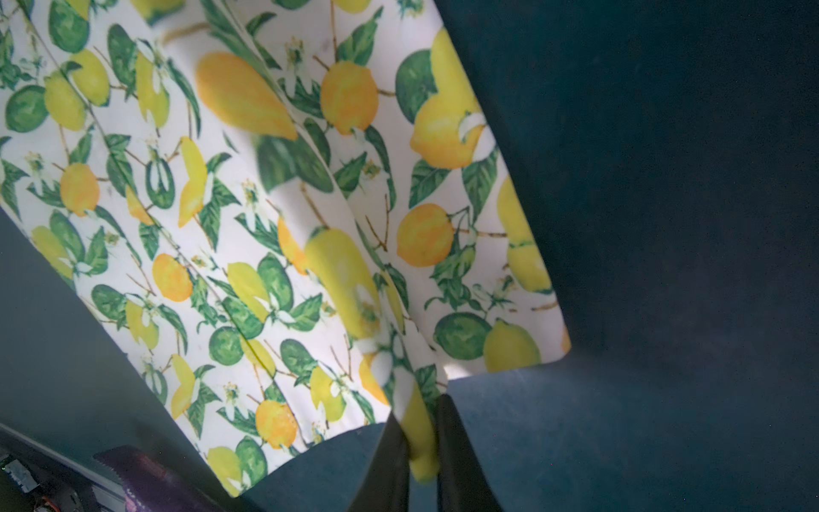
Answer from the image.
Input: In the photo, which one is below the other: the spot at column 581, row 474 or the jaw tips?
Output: In the photo, the spot at column 581, row 474 is below the jaw tips.
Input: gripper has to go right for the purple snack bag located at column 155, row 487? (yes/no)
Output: no
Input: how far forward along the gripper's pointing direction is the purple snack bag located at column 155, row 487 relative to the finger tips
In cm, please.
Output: About 4.8 cm along the axis.
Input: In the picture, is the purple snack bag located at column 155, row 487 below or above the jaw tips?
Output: In the picture, the purple snack bag located at column 155, row 487 is below the jaw tips.
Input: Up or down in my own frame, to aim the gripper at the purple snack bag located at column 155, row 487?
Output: It's down.
